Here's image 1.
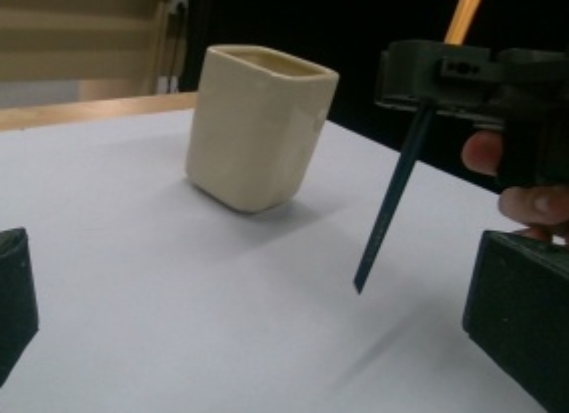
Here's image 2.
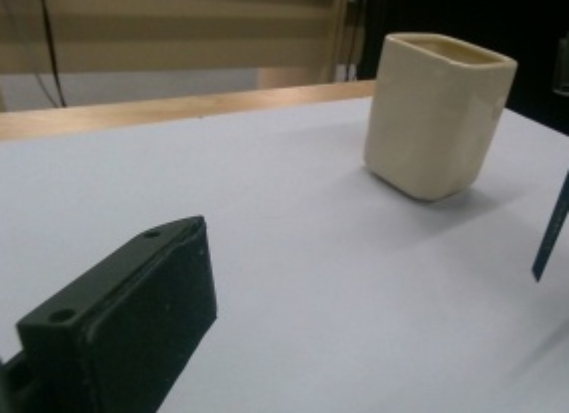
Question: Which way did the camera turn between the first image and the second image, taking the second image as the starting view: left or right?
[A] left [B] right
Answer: [B] right

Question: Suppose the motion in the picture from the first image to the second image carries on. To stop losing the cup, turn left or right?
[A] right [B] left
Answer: [A] right

